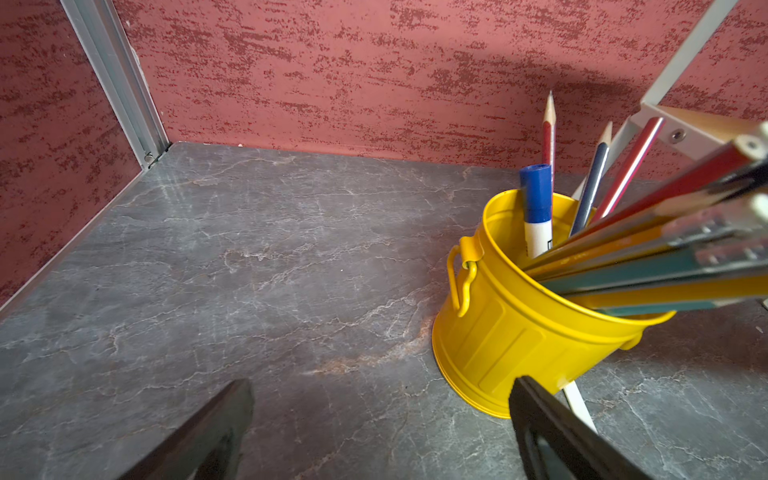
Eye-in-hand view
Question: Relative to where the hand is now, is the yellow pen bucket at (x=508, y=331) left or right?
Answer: right

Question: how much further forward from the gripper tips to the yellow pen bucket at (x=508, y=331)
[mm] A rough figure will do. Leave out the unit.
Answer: 42

